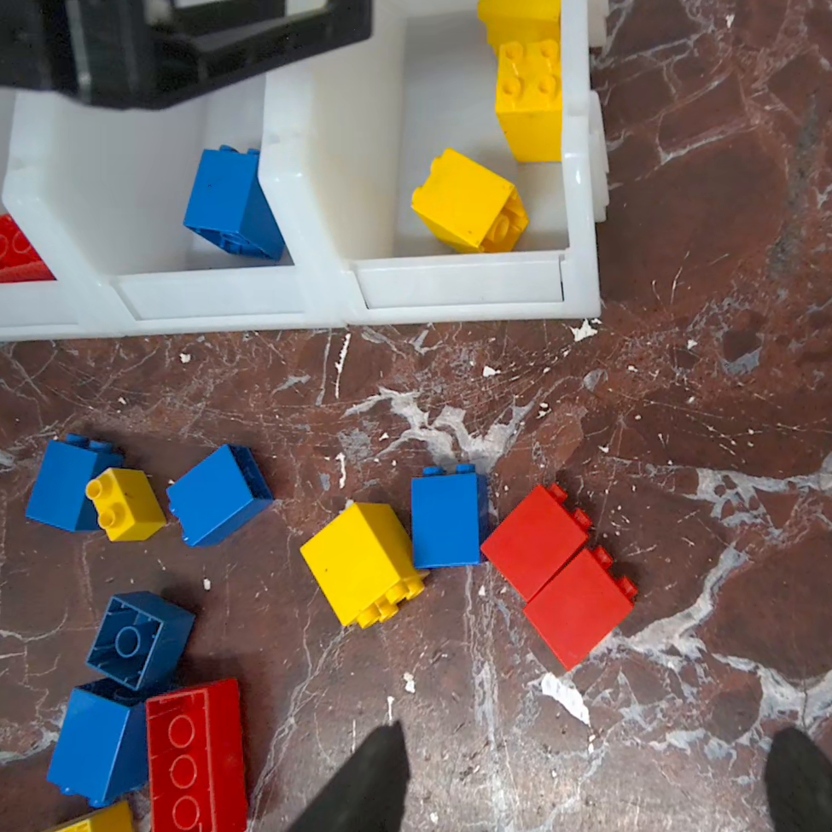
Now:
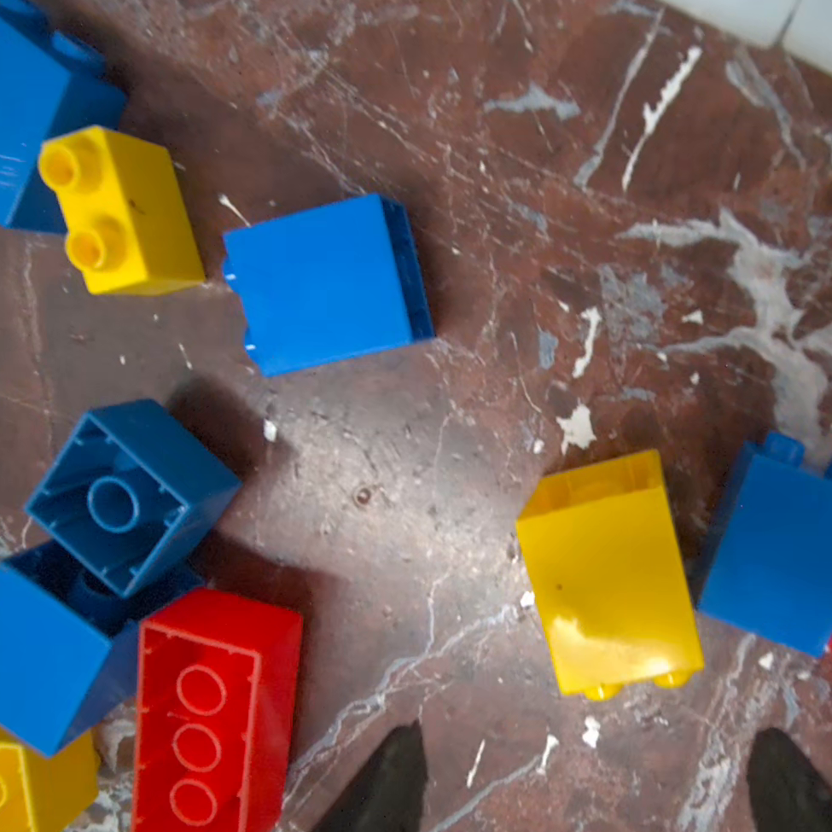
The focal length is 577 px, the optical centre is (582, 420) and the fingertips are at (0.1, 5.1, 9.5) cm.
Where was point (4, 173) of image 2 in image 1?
[71, 507]
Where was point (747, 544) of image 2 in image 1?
[423, 522]
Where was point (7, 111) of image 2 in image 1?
[72, 480]
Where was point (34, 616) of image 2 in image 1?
[91, 710]
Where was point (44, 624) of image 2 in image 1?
[96, 712]
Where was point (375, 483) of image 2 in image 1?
[263, 588]
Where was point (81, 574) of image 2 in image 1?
[116, 687]
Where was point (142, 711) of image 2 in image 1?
[152, 758]
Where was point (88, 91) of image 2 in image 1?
[105, 459]
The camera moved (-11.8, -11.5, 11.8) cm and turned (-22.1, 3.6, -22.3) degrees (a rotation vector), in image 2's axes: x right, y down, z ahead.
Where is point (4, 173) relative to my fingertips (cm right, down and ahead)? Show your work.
Match in image 1: (71, 507)
Lens distortion: small, but non-square pixels can throw off triangulation
Depth ≈ 13.3 cm
Right of the camera ≈ -13.4 cm
Down from the camera ≈ -5.3 cm
Offset = (right, down, depth) - fingertips = (-13.4, -5.3, 13.3) - (0.1, 5.1, 9.5) = (-13.5, -10.4, 3.8) cm
Would the fingertips close on that exact spot? no
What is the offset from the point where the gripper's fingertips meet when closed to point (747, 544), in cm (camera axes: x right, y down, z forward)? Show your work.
Match in image 1: (423, 522)
Lens distortion: small
With the camera's turn undone = (423, 522) rotated by (22.1, -3.6, 22.3) degrees = (395, 222)
Shift in x = 395 - 747 = -352 px
Pixels from centre = 395 - 582 = -187 px
Depth = (focal length · move right - pixels from centre · move ahead) / shift = (577 · (-11.8) - (-187) · 11.8) / (-352) = (-6808.6 - (-2206.6)) / (-352) = -4602 / (-352) = 13.1 cm
Right of the camera ≈ 3.8 cm
Down from the camera ≈ 2.6 cm
Offset = (right, down, depth) - fingertips = (3.8, 2.6, 13.1) - (0.1, 5.1, 9.5) = (3.7, -2.5, 3.6) cm
Would the fingertips close on that exact spot? no
